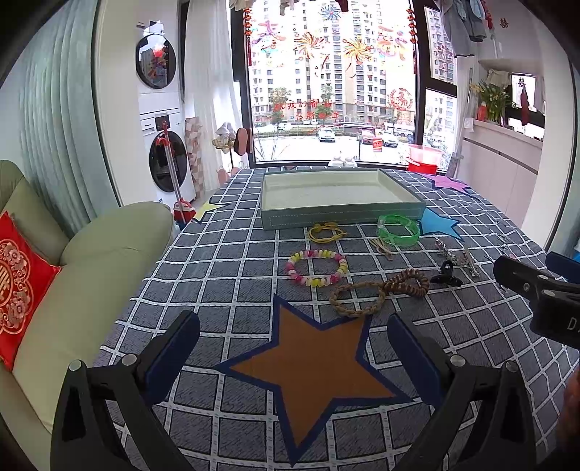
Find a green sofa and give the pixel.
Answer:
(91,275)

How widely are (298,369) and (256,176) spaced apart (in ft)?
1.737

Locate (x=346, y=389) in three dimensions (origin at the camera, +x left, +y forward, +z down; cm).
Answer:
(-4.3, 14.7, 11.2)

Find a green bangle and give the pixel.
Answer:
(398, 230)

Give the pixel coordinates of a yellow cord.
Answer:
[326, 231]

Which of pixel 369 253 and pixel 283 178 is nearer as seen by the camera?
pixel 369 253

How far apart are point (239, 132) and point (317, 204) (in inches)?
63.16

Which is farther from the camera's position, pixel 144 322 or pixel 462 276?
pixel 462 276

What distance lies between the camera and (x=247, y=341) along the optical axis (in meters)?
0.191

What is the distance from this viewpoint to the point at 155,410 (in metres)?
0.124

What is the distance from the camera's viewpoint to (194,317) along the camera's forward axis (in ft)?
0.318

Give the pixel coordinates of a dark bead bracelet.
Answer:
[408,283]

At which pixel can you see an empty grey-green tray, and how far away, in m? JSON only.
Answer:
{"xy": [341, 216], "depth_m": 0.345}

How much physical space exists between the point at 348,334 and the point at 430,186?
529 millimetres

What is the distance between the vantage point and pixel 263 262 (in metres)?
0.285

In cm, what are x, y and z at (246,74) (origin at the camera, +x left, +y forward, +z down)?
(43.7, 162.8, -164.5)

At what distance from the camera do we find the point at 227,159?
197.8 centimetres

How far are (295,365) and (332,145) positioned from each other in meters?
2.253

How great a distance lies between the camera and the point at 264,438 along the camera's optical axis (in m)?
0.116

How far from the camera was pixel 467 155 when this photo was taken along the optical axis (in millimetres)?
1570

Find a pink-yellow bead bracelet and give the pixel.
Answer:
(316, 267)

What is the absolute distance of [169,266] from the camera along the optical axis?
285mm

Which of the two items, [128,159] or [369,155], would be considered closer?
[128,159]
